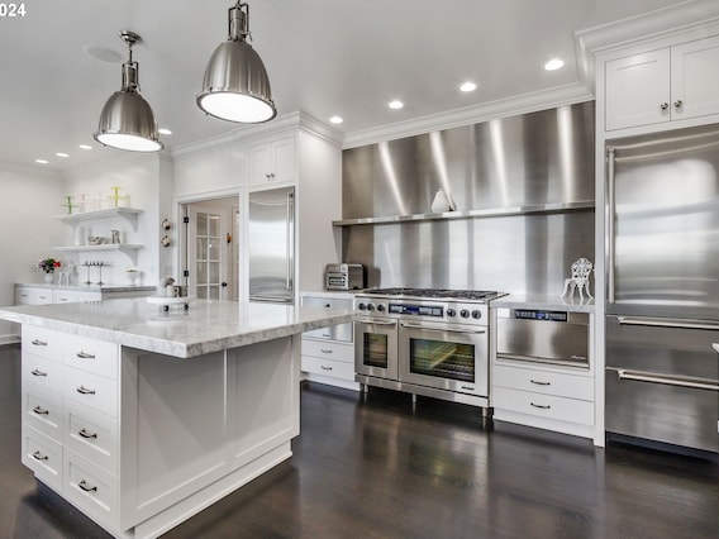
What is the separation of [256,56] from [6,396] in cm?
387

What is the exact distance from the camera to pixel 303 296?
397 centimetres

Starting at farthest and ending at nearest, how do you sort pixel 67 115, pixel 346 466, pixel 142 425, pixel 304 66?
1. pixel 67 115
2. pixel 304 66
3. pixel 346 466
4. pixel 142 425

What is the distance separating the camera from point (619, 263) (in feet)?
8.07

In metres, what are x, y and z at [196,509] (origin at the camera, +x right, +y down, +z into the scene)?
(-0.79, 1.16, 1.92)

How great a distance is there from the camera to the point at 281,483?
7.11 feet

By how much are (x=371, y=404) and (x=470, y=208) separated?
2.09 m

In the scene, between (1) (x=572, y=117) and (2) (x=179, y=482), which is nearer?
(2) (x=179, y=482)

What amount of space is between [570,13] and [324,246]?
2.90 meters

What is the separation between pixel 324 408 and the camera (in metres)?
3.33

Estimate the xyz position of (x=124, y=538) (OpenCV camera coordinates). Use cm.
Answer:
(-99, 113, 168)

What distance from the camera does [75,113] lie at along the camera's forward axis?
3936 millimetres

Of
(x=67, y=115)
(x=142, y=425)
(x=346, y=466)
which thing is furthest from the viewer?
(x=67, y=115)

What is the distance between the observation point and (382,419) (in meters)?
3.06

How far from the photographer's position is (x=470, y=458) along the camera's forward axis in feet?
7.89

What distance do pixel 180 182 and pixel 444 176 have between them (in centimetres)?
344

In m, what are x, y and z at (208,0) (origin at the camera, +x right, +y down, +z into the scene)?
(-0.84, -1.50, 2.20)

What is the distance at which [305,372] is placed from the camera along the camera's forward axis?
4.14 meters

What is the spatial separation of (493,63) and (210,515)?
3.30 m

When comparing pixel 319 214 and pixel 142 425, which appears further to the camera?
pixel 319 214

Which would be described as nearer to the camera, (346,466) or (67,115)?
(346,466)

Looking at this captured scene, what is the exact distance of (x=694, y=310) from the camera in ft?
7.38

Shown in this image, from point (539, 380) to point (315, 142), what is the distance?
3.11 metres
